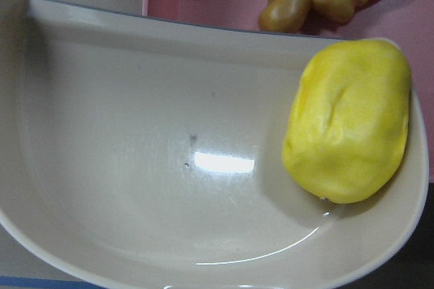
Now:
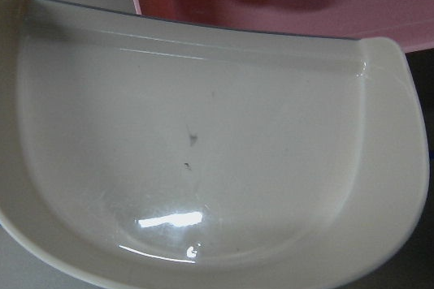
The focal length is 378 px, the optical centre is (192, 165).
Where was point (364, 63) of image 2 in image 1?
hidden
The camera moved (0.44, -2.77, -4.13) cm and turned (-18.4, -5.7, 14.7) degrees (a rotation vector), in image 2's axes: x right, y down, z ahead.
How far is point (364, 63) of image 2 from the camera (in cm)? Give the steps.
Same point in image 1: hidden, so can't triangulate
Depth ~ 24.9 cm
